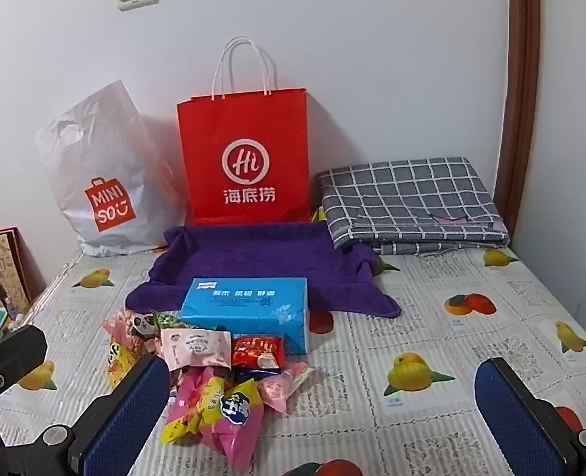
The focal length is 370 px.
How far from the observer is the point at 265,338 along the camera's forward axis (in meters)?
0.399

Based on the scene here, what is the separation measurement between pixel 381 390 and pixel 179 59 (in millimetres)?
669

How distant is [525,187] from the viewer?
71.4 centimetres

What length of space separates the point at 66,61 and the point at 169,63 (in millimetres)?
251

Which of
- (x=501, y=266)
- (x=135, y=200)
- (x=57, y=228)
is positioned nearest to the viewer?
(x=501, y=266)

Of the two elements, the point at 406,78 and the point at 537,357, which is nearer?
the point at 537,357

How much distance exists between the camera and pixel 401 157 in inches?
29.77

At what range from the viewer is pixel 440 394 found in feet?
1.145

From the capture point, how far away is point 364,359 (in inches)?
16.28

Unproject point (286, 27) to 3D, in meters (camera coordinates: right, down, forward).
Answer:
(-0.020, -0.404, 0.624)

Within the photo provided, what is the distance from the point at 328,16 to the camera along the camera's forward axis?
0.614 metres

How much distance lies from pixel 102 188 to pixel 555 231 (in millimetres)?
895

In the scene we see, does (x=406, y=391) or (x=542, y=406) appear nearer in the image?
(x=542, y=406)

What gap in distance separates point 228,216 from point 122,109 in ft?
0.934

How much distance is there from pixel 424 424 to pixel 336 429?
90 millimetres

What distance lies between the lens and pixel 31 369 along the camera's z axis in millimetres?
121

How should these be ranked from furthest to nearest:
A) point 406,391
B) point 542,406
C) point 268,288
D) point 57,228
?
1. point 57,228
2. point 268,288
3. point 406,391
4. point 542,406

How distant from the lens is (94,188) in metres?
0.614

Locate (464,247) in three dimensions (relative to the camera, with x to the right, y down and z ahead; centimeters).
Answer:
(31.1, 1.5, 61.8)

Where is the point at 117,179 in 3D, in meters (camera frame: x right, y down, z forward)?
(-0.315, -0.106, 0.601)

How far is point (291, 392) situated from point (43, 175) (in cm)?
78.2

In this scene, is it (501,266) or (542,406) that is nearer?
(542,406)

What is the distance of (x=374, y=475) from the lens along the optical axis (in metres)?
0.276
